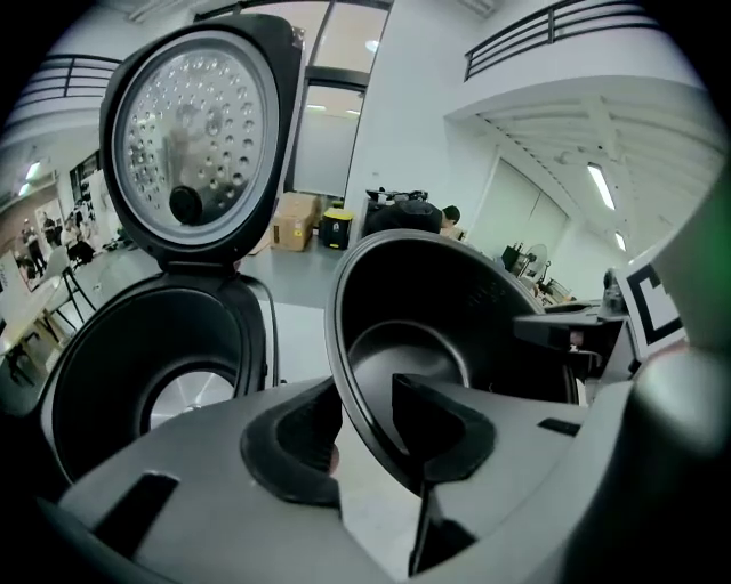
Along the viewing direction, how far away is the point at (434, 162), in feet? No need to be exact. 7 feet
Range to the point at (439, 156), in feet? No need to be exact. 7 feet
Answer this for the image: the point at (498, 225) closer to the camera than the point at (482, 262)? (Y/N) N
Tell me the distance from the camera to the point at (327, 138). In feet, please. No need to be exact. 7 feet
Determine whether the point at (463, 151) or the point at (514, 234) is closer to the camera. the point at (463, 151)
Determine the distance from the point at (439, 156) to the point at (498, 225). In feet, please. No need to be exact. 6 feet
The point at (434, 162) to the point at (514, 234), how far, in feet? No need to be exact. 8 feet
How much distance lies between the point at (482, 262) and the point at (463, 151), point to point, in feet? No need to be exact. 10 feet
